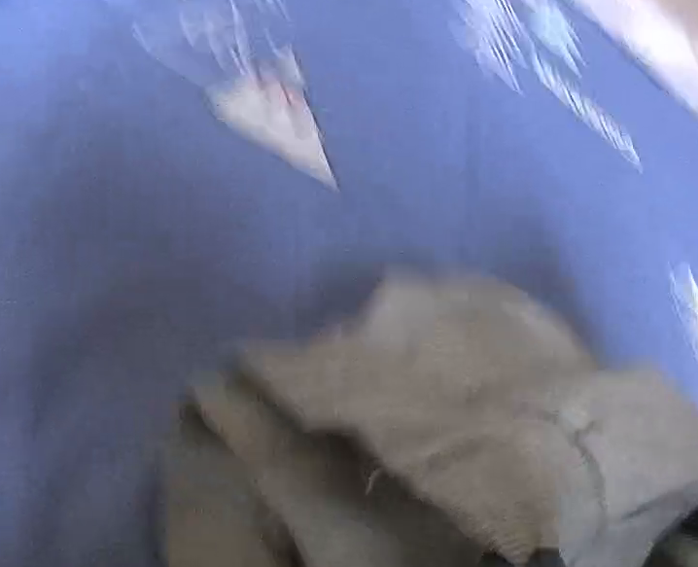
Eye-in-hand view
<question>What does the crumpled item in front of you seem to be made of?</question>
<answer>It seems to be made of fabric.</answer>
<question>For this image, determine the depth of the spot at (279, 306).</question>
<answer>344 mm</answer>
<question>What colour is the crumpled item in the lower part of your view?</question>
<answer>Brownish grey</answer>
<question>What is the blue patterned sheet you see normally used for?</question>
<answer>Covering a bed</answer>
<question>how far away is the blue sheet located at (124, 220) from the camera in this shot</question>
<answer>318 mm</answer>
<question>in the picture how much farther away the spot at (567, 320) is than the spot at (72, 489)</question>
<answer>261 mm</answer>
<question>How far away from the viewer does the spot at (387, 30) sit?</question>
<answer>571 mm</answer>
